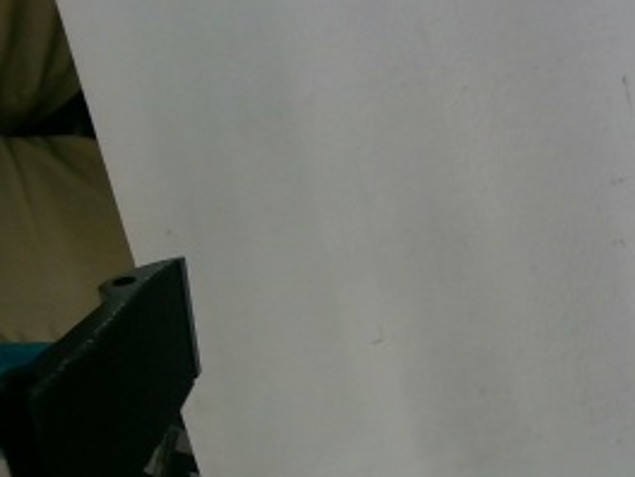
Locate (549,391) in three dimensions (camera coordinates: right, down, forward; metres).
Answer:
(0.105, 0.069, 0.225)

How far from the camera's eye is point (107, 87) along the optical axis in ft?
0.837

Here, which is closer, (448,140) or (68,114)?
(448,140)

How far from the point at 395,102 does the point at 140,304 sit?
0.176 metres

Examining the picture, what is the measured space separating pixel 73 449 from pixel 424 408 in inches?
7.53

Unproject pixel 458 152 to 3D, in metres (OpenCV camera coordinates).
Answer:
(0.063, -0.038, 0.229)

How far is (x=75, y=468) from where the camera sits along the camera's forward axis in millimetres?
68

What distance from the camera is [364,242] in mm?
237

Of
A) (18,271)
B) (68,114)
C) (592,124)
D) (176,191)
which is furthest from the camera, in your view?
(68,114)

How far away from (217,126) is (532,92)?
5.64 inches

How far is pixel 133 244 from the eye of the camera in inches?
10.03

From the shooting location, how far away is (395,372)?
0.775 ft

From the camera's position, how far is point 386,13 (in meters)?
0.233

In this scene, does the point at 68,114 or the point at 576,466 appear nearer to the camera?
the point at 576,466

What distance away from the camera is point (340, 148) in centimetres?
23.8

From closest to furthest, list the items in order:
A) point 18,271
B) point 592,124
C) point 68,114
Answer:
point 592,124, point 18,271, point 68,114

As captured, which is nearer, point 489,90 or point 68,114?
point 489,90

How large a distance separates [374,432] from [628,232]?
0.481 ft

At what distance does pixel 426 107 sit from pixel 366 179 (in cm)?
4.2

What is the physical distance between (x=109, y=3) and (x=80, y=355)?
231 mm

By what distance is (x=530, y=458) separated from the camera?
0.744ft

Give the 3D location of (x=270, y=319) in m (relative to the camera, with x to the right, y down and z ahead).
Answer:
(-0.021, 0.037, 0.245)

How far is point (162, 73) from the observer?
25.1 centimetres
